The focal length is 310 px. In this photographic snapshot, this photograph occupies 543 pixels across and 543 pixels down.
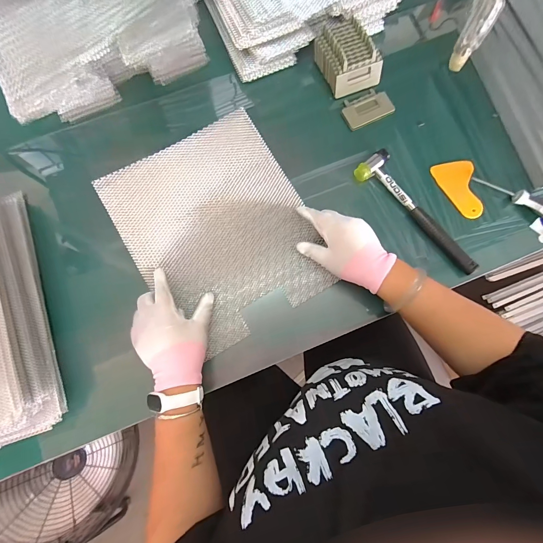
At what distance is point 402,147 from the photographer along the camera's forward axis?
80.5 cm

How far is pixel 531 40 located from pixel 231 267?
0.559m

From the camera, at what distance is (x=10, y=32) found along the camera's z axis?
414mm

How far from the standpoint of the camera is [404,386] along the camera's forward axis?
0.285 meters

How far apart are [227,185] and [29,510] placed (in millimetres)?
939

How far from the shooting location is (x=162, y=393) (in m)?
0.393

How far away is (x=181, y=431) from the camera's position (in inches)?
15.06

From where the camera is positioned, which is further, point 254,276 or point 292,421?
point 254,276

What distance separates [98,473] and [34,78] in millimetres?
991

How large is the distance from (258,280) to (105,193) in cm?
27.3

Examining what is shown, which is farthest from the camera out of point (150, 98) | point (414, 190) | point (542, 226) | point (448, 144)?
point (414, 190)

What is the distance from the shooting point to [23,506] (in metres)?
0.753

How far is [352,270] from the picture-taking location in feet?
1.413

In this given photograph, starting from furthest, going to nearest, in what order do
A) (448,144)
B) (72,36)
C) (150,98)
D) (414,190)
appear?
(414,190) → (448,144) → (150,98) → (72,36)

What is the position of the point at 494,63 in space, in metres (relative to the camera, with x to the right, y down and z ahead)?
(0.375, -0.350, 0.513)

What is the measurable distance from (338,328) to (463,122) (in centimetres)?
49.2

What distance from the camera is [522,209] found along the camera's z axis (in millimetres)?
503

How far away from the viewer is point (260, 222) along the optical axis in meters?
0.499

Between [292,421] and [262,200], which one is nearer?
[292,421]

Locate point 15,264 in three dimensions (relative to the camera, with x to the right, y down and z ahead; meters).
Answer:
(-0.373, -0.010, 0.444)

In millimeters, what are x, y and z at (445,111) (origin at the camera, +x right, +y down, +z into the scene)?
(375, -344, 657)

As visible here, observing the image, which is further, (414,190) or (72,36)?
(414,190)

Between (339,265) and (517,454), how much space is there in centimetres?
27.6
